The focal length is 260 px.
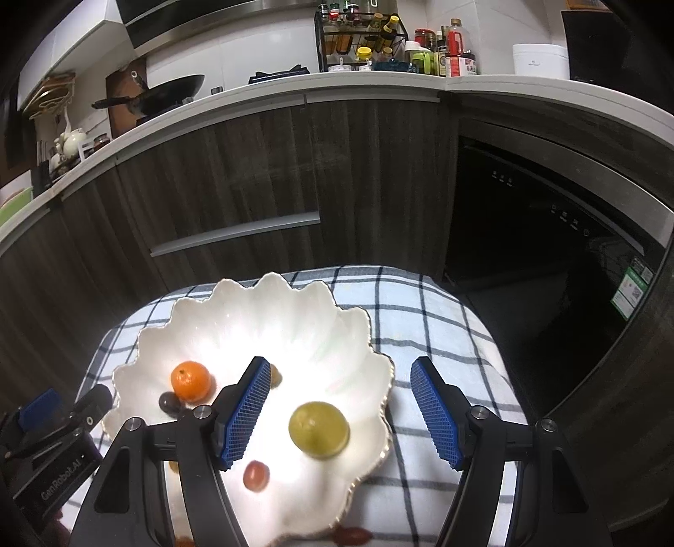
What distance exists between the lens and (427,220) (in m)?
0.767

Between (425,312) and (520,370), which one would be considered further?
(520,370)

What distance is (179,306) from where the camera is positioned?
0.270 meters

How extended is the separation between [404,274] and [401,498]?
0.295m

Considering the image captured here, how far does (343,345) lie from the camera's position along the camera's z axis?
0.804ft

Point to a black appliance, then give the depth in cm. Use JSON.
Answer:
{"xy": [548, 253], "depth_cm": 36.4}

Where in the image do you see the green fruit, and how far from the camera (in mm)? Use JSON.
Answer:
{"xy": [319, 429], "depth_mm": 172}

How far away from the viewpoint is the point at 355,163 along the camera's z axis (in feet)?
2.072

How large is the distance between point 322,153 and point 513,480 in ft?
2.371

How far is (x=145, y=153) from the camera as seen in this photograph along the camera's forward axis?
0.496 meters

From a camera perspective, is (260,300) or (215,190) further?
(215,190)

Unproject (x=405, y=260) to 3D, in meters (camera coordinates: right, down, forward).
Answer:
(0.219, -0.102, 0.860)

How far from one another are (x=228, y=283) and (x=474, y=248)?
0.622 meters

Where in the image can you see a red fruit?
(352, 535)

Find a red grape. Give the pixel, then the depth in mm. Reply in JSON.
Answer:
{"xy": [256, 476], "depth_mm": 165}

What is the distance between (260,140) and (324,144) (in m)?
0.166

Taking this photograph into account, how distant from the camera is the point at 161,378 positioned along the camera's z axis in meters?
0.235

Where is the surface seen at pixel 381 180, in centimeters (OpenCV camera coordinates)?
(11.2, -30.4, 67.1)

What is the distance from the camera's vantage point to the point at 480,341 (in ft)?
0.889

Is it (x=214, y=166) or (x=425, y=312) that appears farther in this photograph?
(x=214, y=166)

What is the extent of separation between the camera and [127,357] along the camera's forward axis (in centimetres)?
28.3

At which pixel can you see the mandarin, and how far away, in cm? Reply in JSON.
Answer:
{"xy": [191, 381], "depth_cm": 22.1}
